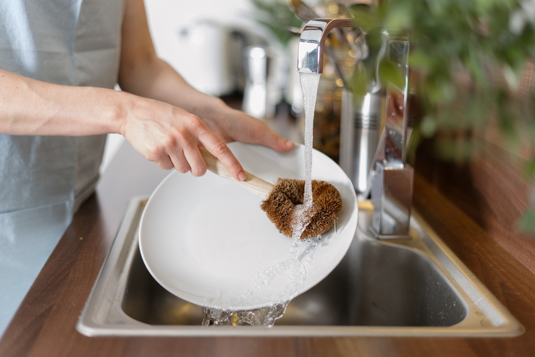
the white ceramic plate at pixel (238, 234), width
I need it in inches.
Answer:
10.7 in
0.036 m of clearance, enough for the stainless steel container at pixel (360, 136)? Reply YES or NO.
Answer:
NO
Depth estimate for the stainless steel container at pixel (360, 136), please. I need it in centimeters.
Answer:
92.2 cm
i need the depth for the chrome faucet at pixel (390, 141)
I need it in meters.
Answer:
0.773 m
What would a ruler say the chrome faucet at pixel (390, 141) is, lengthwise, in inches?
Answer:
11.5 in
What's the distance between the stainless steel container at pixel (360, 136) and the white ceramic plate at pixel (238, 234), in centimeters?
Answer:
26.0 cm
